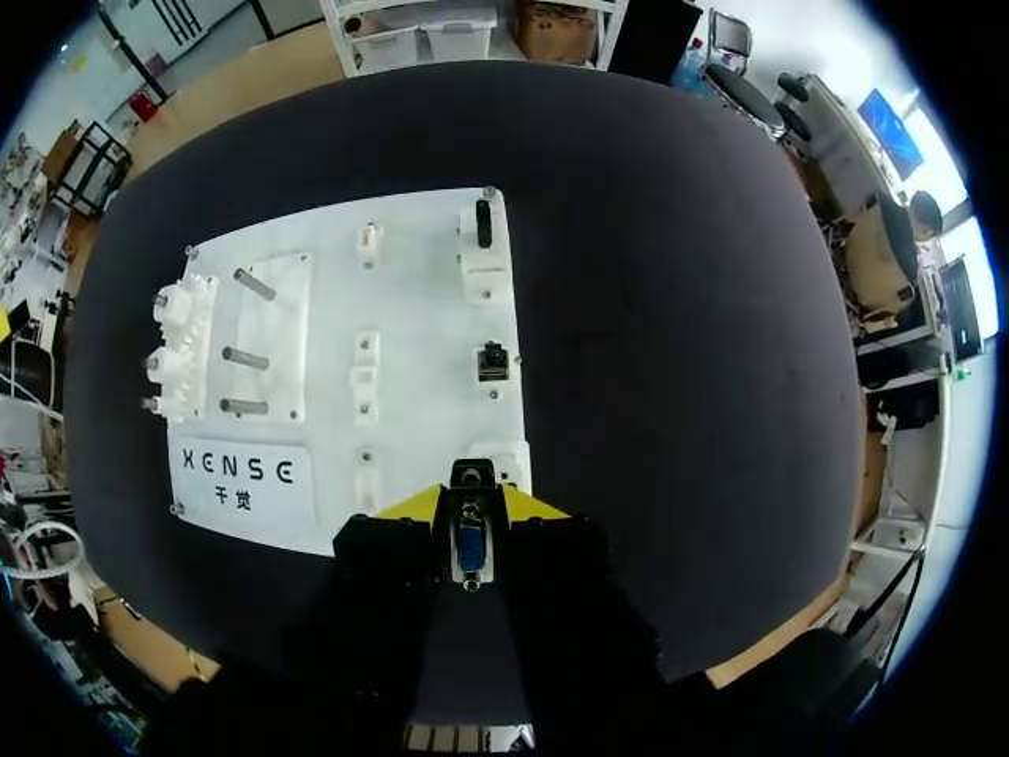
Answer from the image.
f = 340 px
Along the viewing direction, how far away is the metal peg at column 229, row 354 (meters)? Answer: 0.148m
